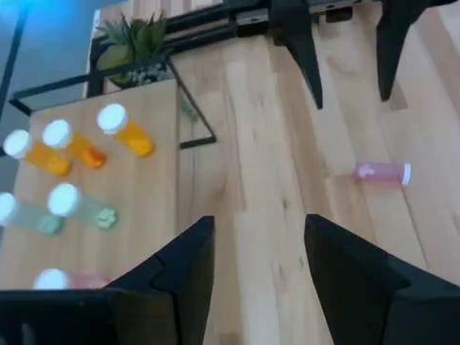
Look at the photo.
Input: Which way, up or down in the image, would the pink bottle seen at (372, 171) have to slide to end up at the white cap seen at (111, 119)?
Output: up
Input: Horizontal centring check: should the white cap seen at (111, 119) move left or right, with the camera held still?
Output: right
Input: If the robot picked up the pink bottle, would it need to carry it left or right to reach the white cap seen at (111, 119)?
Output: left
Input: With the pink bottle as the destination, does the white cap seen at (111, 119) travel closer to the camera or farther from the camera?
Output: farther
